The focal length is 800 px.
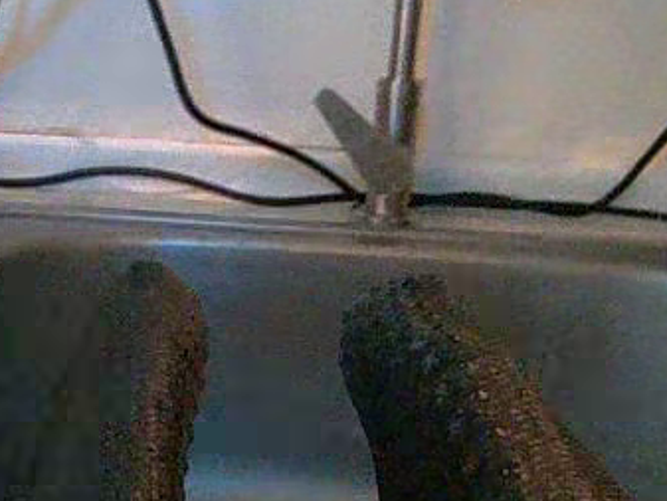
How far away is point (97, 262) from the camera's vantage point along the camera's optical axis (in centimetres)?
43.8

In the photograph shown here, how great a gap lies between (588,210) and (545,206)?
28 mm

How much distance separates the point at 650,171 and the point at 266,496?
326 millimetres

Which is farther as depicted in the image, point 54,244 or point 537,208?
point 537,208

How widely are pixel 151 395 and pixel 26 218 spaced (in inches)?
16.03

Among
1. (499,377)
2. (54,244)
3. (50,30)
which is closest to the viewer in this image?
(499,377)

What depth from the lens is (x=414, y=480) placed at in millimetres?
82

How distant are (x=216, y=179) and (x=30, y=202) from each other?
120mm

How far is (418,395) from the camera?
0.274 ft

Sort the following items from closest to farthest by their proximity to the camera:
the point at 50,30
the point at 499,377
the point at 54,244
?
the point at 499,377 → the point at 54,244 → the point at 50,30

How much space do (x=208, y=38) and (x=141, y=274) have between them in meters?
0.439

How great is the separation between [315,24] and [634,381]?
0.283 m

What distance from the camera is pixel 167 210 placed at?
488 mm

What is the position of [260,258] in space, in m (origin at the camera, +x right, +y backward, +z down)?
(-0.043, -0.456, 0.004)

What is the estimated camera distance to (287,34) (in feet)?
1.680

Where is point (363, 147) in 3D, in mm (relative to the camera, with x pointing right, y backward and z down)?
(15, -455, -58)

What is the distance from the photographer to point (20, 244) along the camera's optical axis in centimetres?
41.5

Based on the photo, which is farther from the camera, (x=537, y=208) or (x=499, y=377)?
(x=537, y=208)

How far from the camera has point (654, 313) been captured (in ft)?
1.522

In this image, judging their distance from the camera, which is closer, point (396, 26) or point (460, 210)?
point (396, 26)

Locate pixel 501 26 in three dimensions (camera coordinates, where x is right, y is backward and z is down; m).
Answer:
(0.105, -0.525, -0.143)

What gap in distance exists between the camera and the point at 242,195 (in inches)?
20.20

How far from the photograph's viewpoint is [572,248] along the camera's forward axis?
1.583 ft
